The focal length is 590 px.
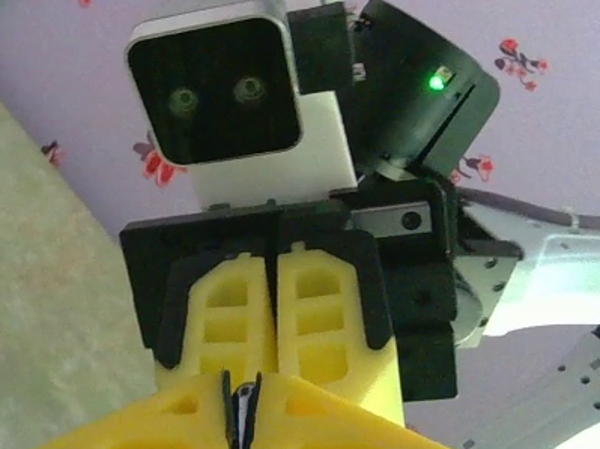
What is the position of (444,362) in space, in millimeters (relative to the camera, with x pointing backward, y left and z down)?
(-189, -44, 42)

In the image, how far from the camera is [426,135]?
0.25m

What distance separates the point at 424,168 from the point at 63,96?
67.0 centimetres

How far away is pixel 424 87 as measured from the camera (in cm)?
23.7

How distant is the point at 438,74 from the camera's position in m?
0.24

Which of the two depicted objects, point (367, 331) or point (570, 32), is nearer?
point (367, 331)

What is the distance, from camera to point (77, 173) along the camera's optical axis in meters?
0.80

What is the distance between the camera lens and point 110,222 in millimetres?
796

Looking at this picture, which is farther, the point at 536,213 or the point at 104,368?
the point at 104,368

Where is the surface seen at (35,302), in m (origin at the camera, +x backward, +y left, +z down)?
(-0.506, 0.235, 0.070)

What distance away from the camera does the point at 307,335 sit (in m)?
0.14

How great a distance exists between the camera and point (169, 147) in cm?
16.3

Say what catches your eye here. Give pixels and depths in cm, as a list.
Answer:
- key [244, 410]: 7.9 cm

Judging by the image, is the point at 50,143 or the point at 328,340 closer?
the point at 328,340

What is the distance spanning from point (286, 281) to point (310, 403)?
0.07 m

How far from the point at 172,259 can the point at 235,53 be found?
67 millimetres

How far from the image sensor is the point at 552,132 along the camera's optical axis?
746 mm

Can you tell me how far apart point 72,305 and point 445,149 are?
421 millimetres
